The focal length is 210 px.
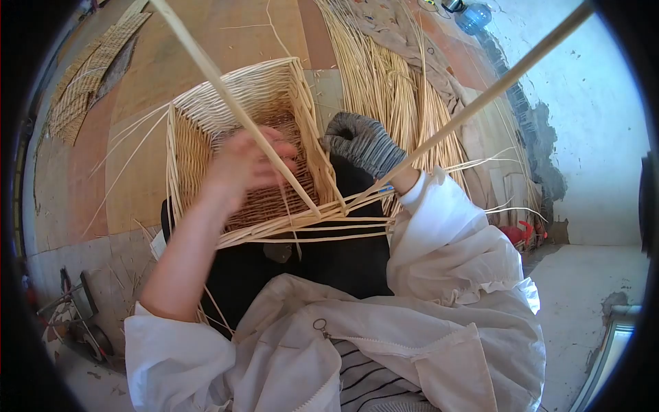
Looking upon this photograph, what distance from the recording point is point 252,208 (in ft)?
1.412

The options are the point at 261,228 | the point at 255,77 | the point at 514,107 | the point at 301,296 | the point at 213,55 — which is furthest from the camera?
the point at 514,107

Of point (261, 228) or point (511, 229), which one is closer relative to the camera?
point (261, 228)

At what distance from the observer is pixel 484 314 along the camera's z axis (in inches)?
6.70

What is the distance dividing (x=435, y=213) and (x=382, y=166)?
9.4 centimetres

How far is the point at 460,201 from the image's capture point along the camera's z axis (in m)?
0.254

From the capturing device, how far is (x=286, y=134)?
46.1 cm

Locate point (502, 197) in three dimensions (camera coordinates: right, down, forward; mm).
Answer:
(1179, -48, 1136)

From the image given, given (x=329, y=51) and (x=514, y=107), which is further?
(x=514, y=107)

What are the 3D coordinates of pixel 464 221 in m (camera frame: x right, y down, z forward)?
(0.184, 0.024, 0.256)

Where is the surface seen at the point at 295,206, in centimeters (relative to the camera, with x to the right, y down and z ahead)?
(-8.3, 0.6, 43.9)

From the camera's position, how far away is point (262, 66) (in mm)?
288

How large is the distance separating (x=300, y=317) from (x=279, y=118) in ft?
1.394

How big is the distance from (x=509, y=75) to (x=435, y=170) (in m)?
2.244

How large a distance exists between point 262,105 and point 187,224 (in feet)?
1.043

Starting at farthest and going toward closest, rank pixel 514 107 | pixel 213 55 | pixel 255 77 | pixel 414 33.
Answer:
pixel 514 107 → pixel 414 33 → pixel 213 55 → pixel 255 77

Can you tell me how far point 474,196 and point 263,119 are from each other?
1093 mm

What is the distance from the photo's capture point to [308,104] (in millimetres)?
288

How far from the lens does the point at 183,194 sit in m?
0.270

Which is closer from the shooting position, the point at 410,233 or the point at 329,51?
the point at 410,233

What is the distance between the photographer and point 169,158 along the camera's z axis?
9.97 inches

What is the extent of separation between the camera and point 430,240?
0.897ft

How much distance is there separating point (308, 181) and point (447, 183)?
0.917ft
